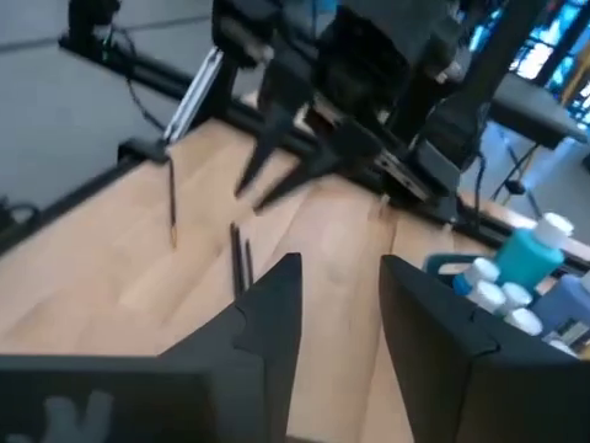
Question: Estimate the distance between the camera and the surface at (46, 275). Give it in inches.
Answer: Approximately 13.2 in.

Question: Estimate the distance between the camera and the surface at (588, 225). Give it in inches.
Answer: Approximately 128.0 in.

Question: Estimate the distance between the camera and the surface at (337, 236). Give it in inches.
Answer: Approximately 20.0 in.

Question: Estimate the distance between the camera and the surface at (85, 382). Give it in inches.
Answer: Approximately 1.3 in.

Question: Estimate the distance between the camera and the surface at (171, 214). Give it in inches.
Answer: Approximately 17.2 in.

